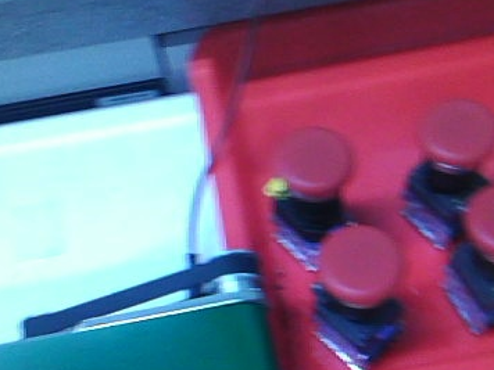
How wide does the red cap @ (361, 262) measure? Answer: Roughly 3.4 centimetres.
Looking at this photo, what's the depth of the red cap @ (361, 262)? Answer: Roughly 28.3 centimetres.
